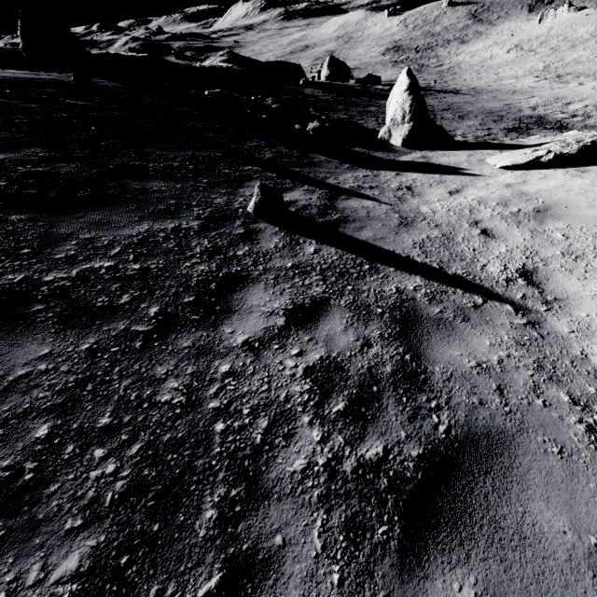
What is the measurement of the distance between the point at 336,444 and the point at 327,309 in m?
1.56

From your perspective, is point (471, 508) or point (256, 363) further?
point (256, 363)

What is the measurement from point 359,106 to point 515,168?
51.5ft

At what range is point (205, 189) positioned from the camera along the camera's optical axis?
591 centimetres

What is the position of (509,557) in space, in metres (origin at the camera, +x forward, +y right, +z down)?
(1.76, 1.25, 1.53)

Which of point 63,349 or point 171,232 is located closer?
point 63,349

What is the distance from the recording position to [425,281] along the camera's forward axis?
4.11 m

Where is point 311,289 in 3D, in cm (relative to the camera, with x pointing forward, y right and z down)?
(372, 16, -11)

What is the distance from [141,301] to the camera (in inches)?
124

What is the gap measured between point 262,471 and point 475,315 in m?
2.99

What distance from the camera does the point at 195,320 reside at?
308 cm

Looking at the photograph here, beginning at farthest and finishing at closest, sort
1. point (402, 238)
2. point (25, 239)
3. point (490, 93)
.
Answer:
1. point (490, 93)
2. point (402, 238)
3. point (25, 239)

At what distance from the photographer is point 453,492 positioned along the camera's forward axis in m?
2.02

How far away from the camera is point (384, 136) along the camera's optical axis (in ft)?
42.3

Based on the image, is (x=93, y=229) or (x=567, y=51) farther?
(x=567, y=51)

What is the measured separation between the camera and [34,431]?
6.60ft

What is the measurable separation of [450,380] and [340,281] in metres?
1.75

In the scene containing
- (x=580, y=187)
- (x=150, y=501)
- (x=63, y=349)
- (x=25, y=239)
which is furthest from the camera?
(x=580, y=187)

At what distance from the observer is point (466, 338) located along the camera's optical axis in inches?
128

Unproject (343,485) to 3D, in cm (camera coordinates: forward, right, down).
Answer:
(200, 30, 125)

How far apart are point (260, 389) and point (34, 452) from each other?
59.7 inches

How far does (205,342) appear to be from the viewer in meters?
2.87

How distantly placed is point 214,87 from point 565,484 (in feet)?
71.8
